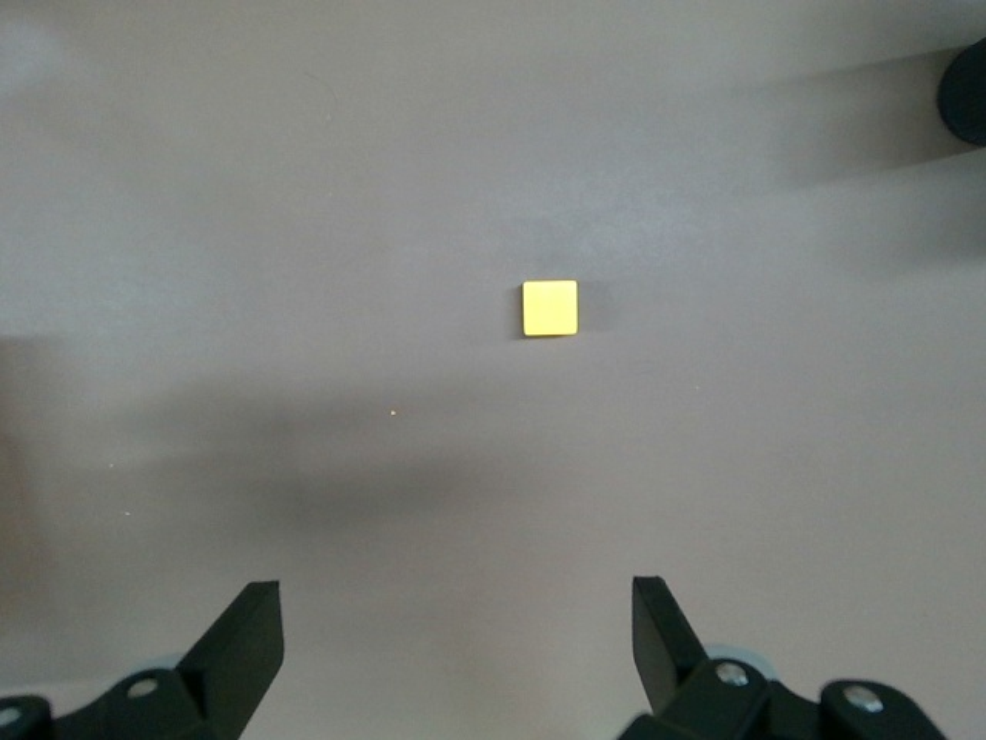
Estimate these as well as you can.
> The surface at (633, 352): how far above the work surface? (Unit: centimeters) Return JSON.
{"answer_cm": 0.0}
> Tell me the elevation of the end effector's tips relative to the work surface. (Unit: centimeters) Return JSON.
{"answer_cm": 44.9}
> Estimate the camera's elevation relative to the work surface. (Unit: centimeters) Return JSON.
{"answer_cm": 60.2}
